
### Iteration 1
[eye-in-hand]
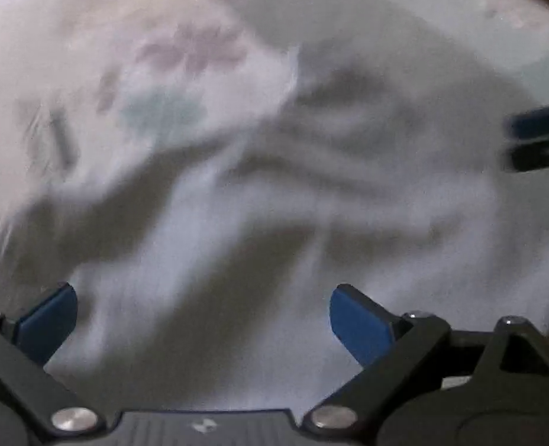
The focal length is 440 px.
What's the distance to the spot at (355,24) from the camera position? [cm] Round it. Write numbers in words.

fifty centimetres

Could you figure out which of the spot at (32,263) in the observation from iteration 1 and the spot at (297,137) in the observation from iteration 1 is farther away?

the spot at (297,137) in the observation from iteration 1


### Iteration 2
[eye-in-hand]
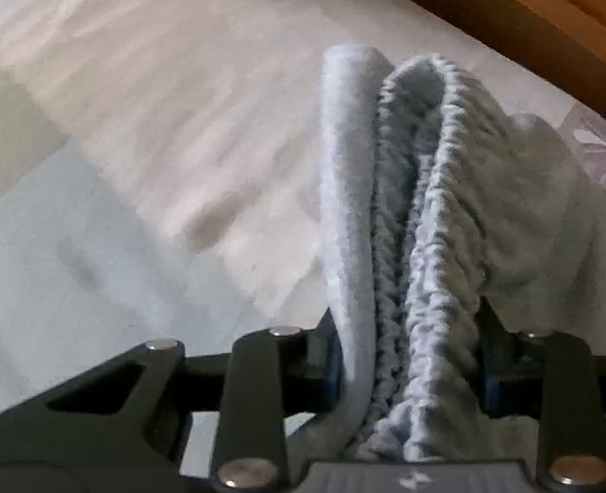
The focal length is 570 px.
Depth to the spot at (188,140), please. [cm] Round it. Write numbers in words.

thirty-three centimetres

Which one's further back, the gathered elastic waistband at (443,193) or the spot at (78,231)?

the spot at (78,231)

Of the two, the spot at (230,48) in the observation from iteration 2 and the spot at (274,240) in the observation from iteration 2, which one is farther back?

the spot at (230,48) in the observation from iteration 2

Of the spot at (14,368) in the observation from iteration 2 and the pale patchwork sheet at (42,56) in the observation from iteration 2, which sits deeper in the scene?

the pale patchwork sheet at (42,56) in the observation from iteration 2

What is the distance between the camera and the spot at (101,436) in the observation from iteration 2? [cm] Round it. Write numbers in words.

seven centimetres

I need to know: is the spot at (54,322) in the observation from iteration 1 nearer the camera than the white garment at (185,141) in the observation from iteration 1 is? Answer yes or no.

yes

